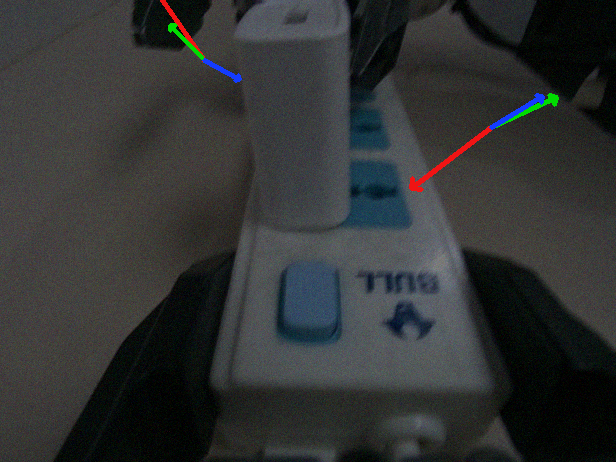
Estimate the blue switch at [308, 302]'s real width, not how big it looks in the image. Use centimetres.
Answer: 1.2
